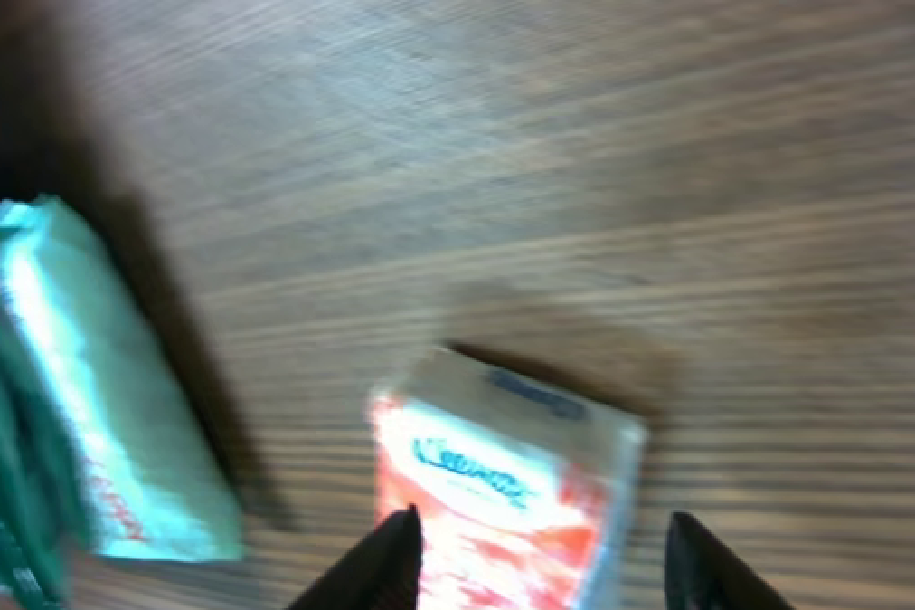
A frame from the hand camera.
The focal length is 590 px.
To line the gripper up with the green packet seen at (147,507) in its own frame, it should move 11.8 cm to the left and 5.1 cm down.
